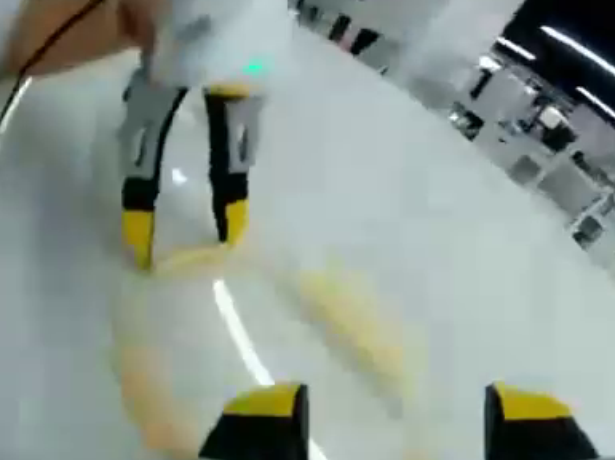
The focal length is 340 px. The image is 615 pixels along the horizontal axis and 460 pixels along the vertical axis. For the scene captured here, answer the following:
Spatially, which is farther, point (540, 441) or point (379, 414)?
point (379, 414)

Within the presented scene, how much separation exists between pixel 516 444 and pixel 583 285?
2.362 ft

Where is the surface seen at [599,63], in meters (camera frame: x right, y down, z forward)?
(3.454, -2.243, 2.624)

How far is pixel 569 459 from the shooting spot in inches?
1.82

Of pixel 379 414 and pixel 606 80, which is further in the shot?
pixel 606 80

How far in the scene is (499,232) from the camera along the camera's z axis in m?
0.59

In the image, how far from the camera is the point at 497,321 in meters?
0.34

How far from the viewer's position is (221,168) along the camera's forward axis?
10.14 inches

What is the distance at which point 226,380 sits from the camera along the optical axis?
197 millimetres

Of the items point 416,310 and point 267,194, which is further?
point 267,194

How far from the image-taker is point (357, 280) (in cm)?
32.7

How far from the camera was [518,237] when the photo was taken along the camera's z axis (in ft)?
2.03

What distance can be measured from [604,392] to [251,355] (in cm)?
42.8

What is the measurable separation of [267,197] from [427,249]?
0.722ft

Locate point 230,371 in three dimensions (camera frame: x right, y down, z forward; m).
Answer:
(-0.055, 0.090, 0.204)

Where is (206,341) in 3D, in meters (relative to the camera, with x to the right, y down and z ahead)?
(-0.073, 0.074, 0.218)

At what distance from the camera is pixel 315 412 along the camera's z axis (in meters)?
0.19

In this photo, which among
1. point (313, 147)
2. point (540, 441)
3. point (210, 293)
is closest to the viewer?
point (540, 441)

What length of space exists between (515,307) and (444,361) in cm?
19.0

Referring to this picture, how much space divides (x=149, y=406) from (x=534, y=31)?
509.8 centimetres

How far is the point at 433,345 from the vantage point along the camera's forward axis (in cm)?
27.7

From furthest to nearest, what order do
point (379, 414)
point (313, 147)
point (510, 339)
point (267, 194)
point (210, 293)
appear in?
point (313, 147) > point (267, 194) > point (510, 339) > point (210, 293) > point (379, 414)

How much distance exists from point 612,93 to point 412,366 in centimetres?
469.6
